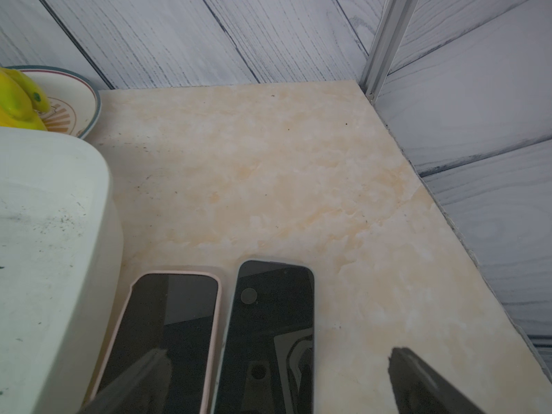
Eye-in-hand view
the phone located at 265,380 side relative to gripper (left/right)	left
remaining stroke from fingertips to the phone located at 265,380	0.039 m
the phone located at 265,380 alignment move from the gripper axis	left: 0.012 m and down: 0.087 m
